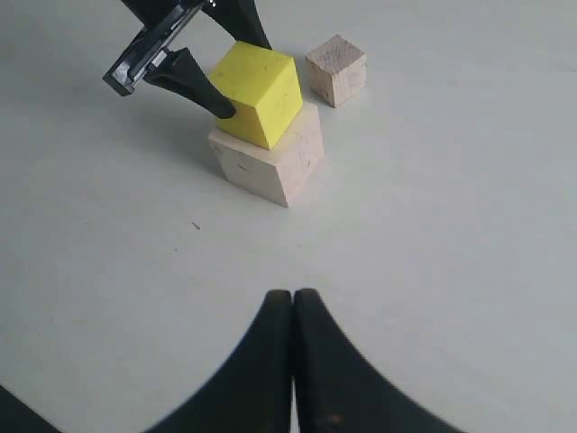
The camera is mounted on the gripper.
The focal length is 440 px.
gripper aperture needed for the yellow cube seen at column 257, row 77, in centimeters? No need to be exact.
about 9cm
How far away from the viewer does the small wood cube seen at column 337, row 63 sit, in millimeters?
about 494mm
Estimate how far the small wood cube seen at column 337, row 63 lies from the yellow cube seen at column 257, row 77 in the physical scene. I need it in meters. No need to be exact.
about 0.15m
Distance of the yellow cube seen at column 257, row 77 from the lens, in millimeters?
about 377mm
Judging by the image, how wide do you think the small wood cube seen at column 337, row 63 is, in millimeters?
about 74mm
